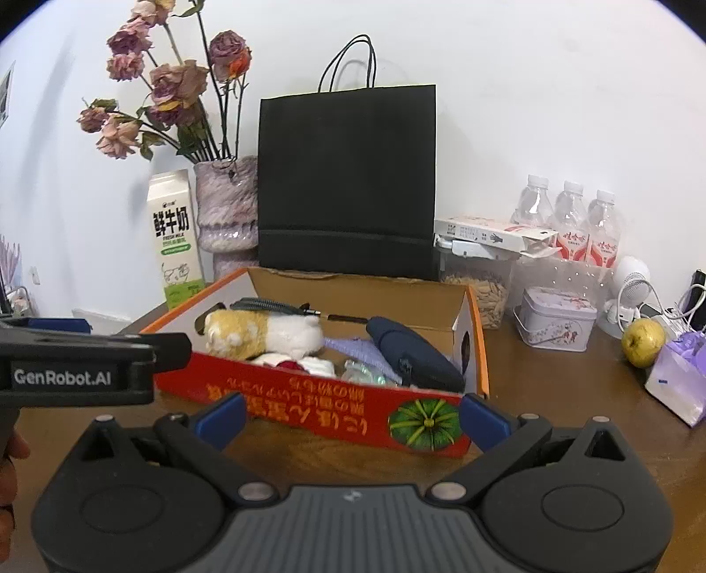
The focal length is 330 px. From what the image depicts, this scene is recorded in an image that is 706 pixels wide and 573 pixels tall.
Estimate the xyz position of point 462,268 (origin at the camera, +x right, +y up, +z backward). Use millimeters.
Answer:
(145, 67, -419)

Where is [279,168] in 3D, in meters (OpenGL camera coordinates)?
(-0.103, 0.206, -0.412)

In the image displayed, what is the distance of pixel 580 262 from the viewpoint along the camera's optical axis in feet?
1.327

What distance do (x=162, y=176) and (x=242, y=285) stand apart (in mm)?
237

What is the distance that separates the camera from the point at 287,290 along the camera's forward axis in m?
0.473

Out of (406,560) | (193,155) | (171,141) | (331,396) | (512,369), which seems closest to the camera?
(406,560)

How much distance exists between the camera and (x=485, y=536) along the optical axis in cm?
4.3

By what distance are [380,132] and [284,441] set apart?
1.171 ft

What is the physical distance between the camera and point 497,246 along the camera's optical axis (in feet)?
1.188

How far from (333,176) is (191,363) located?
28.7 centimetres

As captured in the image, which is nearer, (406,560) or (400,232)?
(406,560)

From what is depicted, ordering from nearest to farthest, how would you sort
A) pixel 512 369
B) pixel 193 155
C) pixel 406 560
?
pixel 406 560 → pixel 512 369 → pixel 193 155

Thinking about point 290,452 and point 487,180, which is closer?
point 290,452

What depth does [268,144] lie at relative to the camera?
0.401 meters

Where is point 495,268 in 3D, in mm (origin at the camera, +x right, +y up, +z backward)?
(186, 65, -402)

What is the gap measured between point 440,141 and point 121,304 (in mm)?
919

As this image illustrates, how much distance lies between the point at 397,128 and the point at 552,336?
0.330m

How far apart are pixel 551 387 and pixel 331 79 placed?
522 millimetres

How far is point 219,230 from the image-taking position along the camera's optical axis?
1.495ft

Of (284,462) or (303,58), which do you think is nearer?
(284,462)

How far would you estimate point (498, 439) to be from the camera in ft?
0.319

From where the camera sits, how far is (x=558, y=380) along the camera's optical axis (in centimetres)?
32.6

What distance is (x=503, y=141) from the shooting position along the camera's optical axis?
1.340 ft
